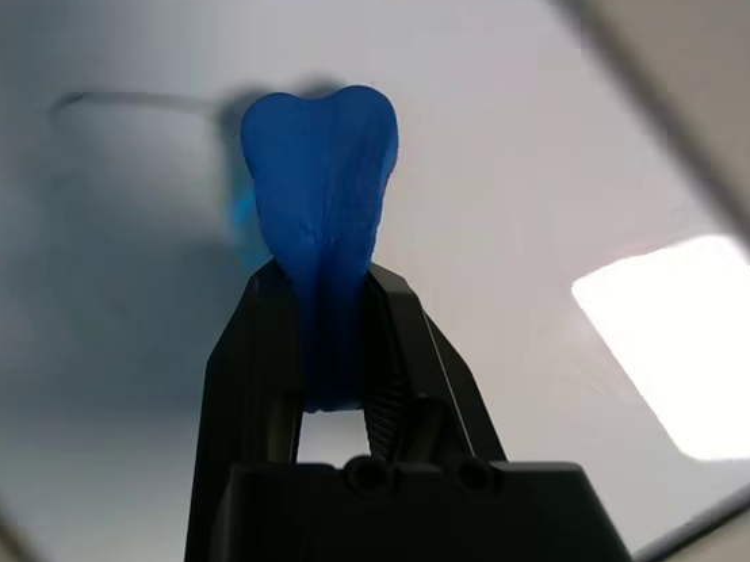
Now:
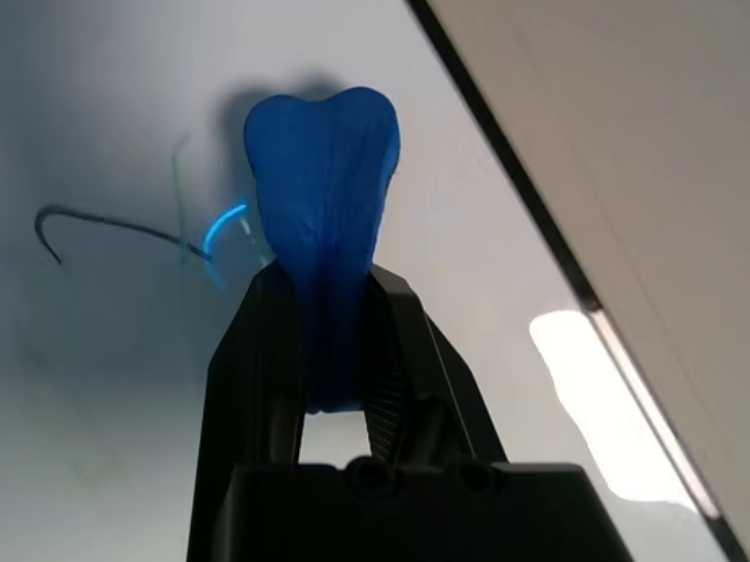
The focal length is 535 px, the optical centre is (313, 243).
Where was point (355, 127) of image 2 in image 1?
moved
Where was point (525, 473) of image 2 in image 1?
on the gripper
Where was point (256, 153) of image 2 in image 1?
on the gripper
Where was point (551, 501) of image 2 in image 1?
on the gripper
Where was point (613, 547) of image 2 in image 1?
on the gripper
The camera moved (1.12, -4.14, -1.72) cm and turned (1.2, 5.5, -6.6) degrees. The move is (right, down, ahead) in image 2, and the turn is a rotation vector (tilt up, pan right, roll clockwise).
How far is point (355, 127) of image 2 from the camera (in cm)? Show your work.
In image 1: it moved, so can't triangulate
Estimated depth ≈ 12.4 cm
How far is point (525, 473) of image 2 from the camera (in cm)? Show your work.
In image 1: it moves with the camera, so can't triangulate
Estimated depth ≈ 6.6 cm
